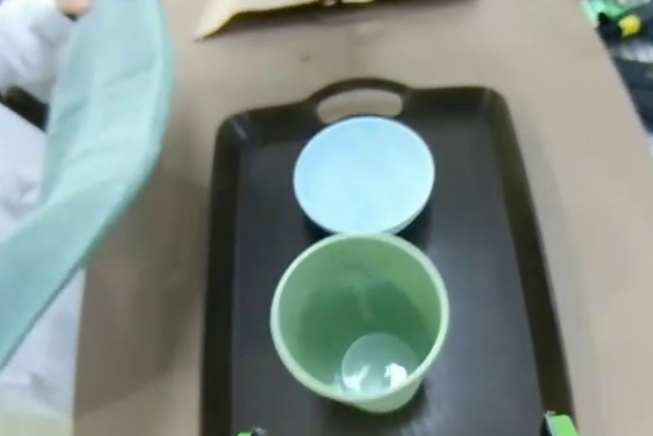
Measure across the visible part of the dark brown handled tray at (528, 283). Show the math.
Physical span ≈ 28.6 cm
Edges: (205, 309), (554, 315)
Span in the image = √((554 − 205)² + (315 − 309)²) = 349 px
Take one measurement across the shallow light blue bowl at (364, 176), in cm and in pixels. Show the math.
Physical span ≈ 11.6 cm
Edges: (293, 174), (435, 174)
Span in the image = 435 − 293 = 142 px
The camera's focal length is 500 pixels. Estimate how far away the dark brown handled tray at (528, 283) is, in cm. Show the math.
Depth = focal length × physical span ÷ span in the image = 500 × 28.6 ÷ 349 = 41.0 cm
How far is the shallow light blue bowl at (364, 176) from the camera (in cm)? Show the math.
Depth = focal length × physical span ÷ span in the image = 500 × 11.6 ÷ 142 = 40.8 cm
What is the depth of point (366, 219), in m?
0.381
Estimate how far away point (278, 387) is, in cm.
39.3
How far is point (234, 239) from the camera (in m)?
0.447
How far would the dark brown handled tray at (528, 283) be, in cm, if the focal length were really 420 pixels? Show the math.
Depth = focal length × physical span ÷ span in the image = 420 × 28.6 ÷ 349 = 34.4 cm
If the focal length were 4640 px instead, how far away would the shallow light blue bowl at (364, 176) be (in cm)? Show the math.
Depth = focal length × physical span ÷ span in the image = 4640 × 11.6 ÷ 142 = 379.0 cm
